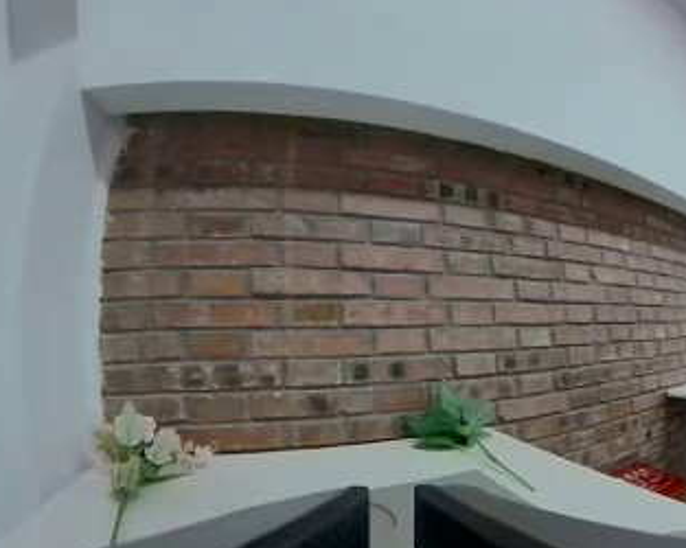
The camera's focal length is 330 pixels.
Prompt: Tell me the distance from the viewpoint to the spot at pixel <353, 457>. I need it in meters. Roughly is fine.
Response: Its depth is about 0.54 m.

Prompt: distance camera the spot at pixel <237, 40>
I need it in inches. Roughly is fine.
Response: About 23 in.

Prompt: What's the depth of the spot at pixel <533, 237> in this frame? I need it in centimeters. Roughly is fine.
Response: About 79 cm from the camera.

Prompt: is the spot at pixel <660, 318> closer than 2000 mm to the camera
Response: yes

